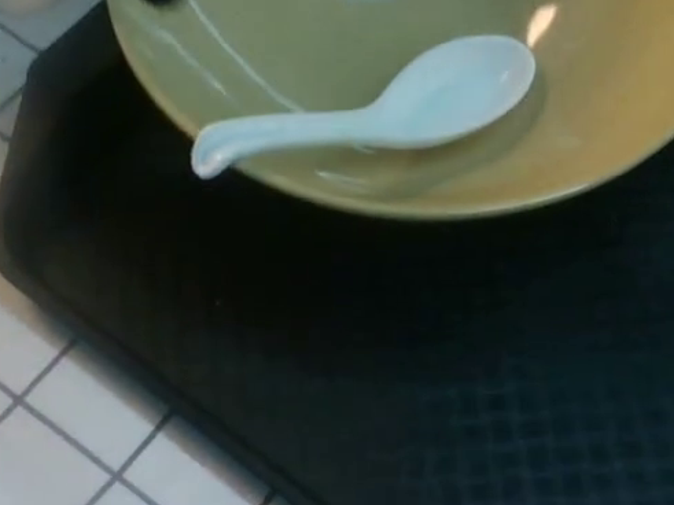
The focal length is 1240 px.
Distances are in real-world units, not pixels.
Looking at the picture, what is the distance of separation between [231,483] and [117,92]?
0.17m

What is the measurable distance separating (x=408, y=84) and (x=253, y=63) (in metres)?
0.06

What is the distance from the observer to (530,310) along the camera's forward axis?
1.524 feet

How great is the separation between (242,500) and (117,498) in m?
0.04

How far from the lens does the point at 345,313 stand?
46.7 centimetres

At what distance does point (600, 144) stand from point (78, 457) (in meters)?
0.21

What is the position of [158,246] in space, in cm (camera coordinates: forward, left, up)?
(48.3, 6.9, 0.2)

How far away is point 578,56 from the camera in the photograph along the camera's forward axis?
473 mm

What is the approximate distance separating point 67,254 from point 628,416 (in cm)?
22.0

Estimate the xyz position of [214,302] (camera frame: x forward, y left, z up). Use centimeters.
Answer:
(47.1, 4.6, -1.9)

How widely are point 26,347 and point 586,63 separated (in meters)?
0.23

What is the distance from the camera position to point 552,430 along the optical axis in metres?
0.44

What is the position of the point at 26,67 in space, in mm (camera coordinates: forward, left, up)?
(531, 132, 79)

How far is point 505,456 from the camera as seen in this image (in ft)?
1.43

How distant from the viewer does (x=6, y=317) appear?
47.3 cm

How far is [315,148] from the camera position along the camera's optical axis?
1.472ft

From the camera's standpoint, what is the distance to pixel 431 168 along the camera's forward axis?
463 millimetres

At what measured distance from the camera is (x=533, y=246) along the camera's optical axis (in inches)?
18.82
